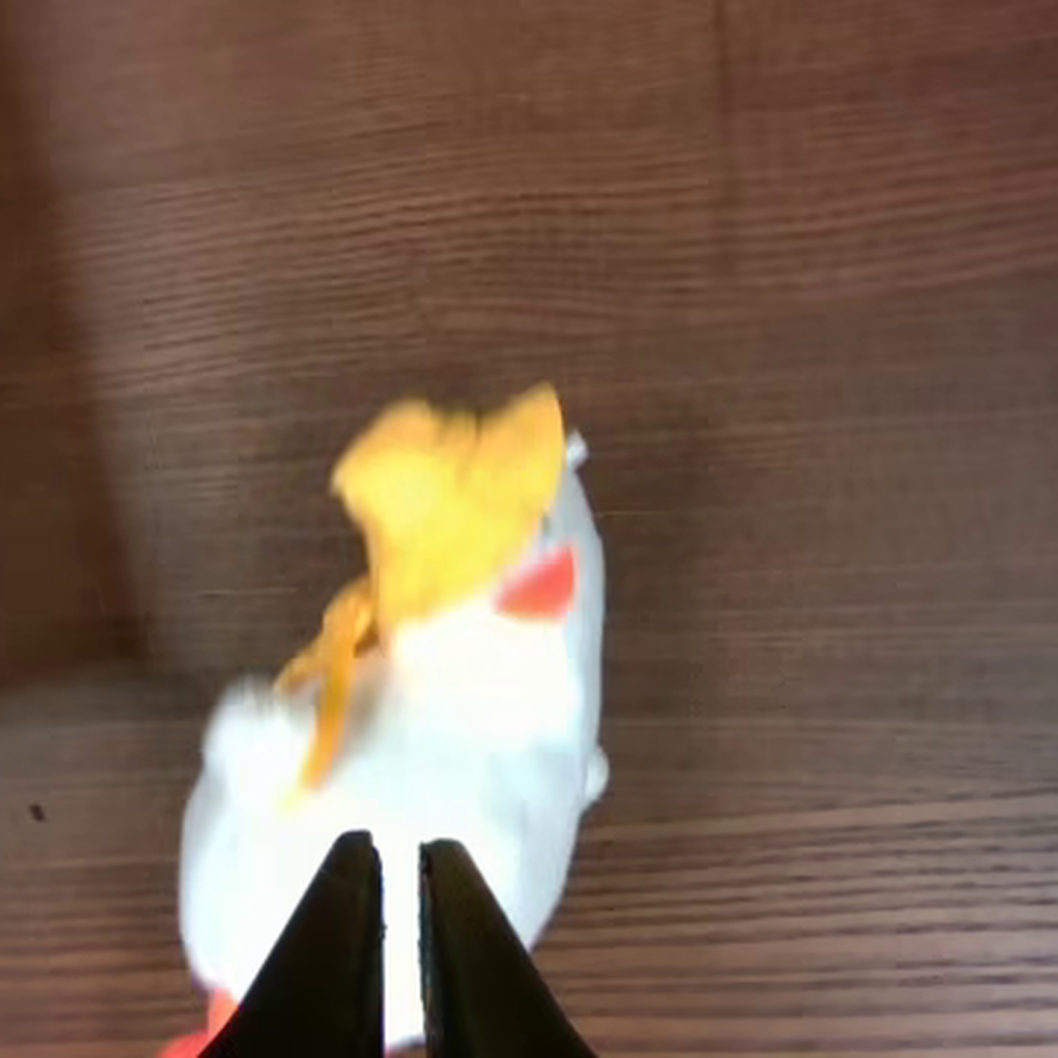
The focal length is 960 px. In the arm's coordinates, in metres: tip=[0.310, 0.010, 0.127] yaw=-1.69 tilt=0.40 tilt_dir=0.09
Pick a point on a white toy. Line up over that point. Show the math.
White toy: at (415, 739)
Going straight down, the gripper lands at: (454, 716)
Offset right in the image ≈ -0.007 m
Offset up in the image ≈ -0.004 m
Image right, in the arm's axes = (cos(yaw), sin(yaw)) = (cos(-1.69), sin(-1.69)) = (-0.119, -0.993)
Image up, in the arm's axes = (-sin(yaw), cos(yaw)) = (0.993, -0.119)
Move = offset right × image right + offset up × image up = -0.007 × (-0.119, -0.993) + (-0.004) × (0.993, -0.119) = (-0.003, 0.007) m
New position = tip + move = (0.310, 0.010) + (-0.003, 0.007) = (0.307, 0.017) m
Distance to move = √((-0.003)² + 0.007²) = 0.008 m
Already lined up (within 0.02 m)? 0.008 < 0.02, so yes
